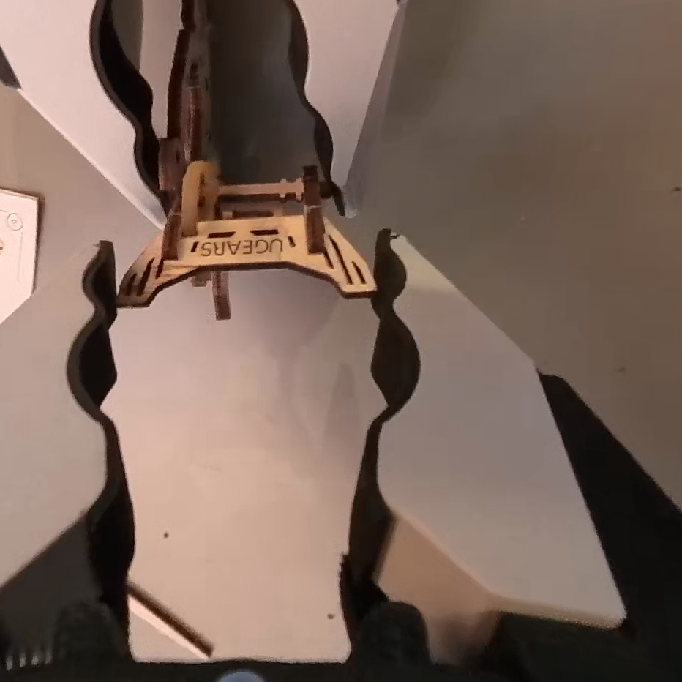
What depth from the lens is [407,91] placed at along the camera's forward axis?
18.2 cm

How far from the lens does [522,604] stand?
0.067 metres

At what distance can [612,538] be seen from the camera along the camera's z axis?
0.075 metres

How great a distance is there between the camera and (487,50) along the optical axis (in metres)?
0.178

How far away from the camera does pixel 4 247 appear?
0.195m

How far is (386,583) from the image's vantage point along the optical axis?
0.077 meters

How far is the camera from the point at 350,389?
208mm

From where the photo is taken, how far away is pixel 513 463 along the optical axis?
82mm
